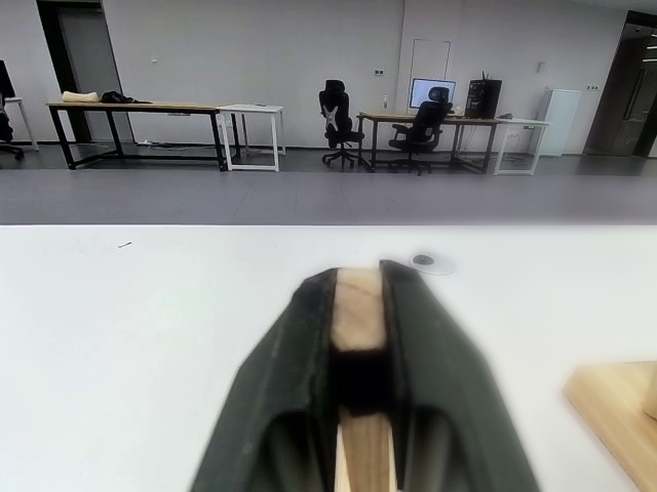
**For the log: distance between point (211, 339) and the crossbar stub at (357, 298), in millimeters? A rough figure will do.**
about 222 mm

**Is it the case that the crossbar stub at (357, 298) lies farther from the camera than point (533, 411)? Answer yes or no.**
no

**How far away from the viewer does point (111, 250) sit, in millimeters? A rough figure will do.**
about 379 mm

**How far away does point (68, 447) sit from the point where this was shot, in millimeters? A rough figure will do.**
about 181 mm

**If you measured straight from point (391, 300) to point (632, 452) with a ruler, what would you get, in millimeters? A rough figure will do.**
about 216 mm

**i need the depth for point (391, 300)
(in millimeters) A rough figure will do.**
about 70 mm

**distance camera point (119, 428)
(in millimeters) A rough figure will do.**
about 192 mm

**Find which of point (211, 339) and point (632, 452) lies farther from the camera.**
point (211, 339)

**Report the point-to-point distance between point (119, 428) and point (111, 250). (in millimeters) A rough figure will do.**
about 262 mm

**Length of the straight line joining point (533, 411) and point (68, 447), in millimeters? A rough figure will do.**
about 293 mm

